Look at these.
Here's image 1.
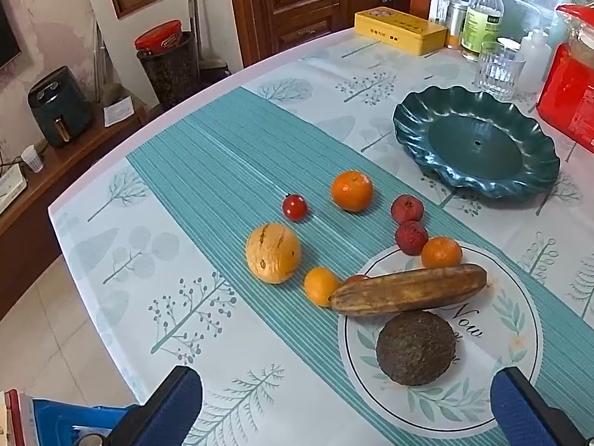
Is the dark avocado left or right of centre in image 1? right
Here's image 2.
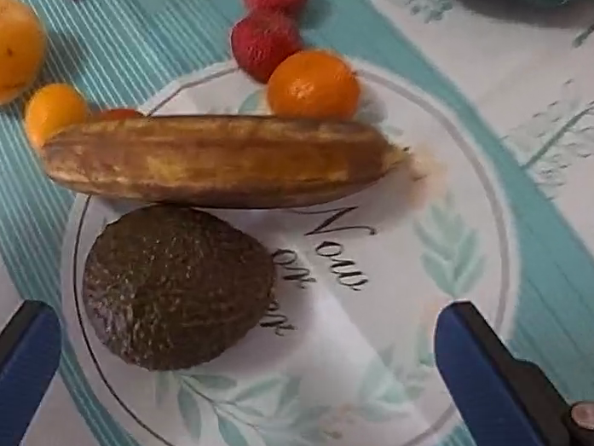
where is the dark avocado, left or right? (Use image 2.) left
